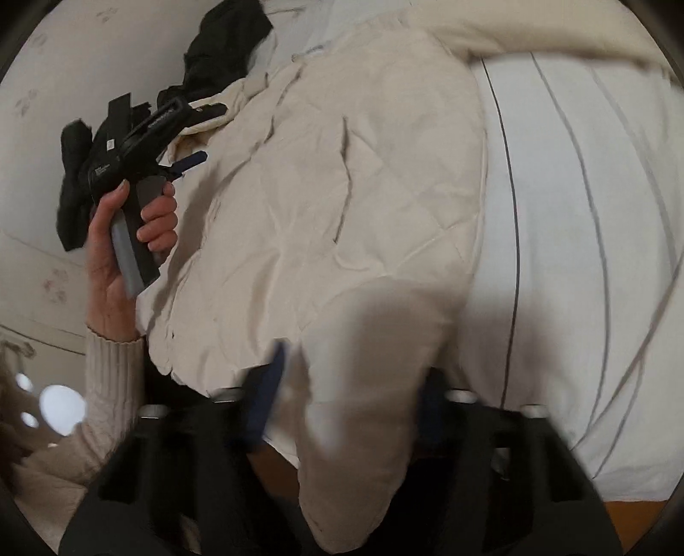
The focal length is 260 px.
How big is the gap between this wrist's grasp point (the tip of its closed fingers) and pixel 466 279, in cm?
8.2

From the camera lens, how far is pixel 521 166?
13.9 cm

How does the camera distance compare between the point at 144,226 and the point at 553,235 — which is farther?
the point at 144,226

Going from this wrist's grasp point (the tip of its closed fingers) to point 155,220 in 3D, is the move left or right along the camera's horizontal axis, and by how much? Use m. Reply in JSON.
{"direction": "left", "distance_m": 0.190}

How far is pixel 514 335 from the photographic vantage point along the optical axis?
124mm

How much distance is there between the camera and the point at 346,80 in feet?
0.835

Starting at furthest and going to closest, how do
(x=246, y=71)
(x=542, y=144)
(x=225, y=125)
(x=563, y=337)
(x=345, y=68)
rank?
1. (x=246, y=71)
2. (x=225, y=125)
3. (x=345, y=68)
4. (x=542, y=144)
5. (x=563, y=337)

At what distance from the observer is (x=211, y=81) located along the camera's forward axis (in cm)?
52.7

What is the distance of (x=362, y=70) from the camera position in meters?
0.244

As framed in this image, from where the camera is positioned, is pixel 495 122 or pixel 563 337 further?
pixel 495 122

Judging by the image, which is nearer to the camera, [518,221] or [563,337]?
[563,337]

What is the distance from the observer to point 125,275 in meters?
0.194

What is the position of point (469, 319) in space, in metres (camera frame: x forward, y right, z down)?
(0.142, 0.076, 0.024)

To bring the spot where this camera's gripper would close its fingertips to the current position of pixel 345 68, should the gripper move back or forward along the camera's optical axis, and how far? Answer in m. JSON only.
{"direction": "forward", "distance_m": 0.137}

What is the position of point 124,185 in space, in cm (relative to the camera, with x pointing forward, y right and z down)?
(17.4, -20.5, -8.8)

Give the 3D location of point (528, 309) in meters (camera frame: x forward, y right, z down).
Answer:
(0.123, 0.108, 0.018)

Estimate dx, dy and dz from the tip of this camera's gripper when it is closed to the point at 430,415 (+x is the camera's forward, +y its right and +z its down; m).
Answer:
(-0.051, 0.030, 0.011)

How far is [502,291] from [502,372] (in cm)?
4.8

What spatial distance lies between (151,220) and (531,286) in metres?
0.323

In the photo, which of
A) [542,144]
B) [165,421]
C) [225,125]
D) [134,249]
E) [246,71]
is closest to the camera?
[165,421]

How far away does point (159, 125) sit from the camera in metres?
0.173

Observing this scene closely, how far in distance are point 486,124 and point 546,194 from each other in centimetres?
8.0

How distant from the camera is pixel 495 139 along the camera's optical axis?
155 mm

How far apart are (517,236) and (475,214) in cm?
3.1

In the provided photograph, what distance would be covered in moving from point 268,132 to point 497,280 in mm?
327

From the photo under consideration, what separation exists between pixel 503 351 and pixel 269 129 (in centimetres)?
36.4

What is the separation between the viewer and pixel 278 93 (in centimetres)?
35.9
